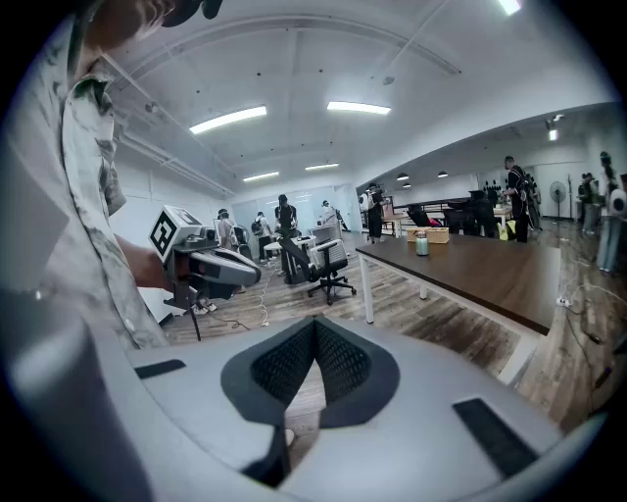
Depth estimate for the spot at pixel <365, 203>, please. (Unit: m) 3.63 m.
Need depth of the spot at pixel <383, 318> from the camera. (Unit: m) 1.43 m.
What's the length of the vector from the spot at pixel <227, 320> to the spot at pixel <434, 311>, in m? 2.71 m.
